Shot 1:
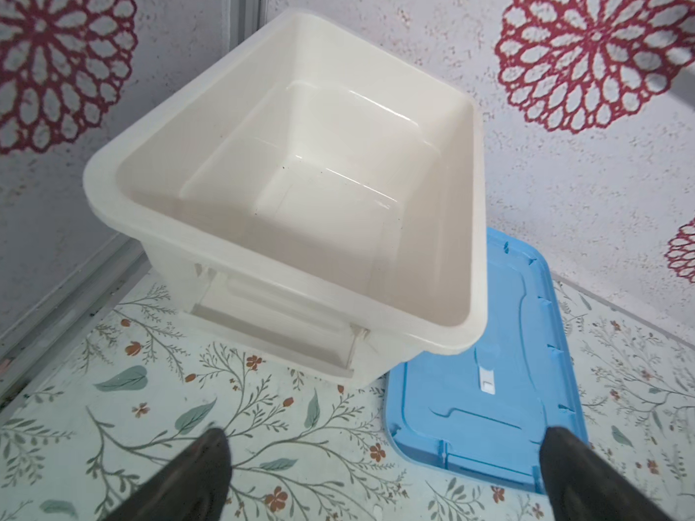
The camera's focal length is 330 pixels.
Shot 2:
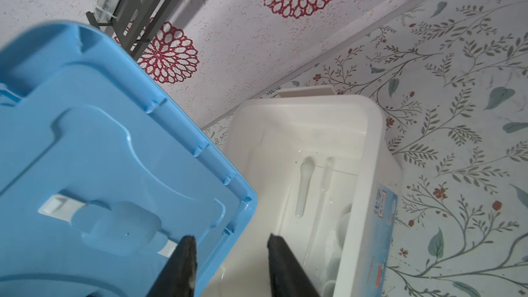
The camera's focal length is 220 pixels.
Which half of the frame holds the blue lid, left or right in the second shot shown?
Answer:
left
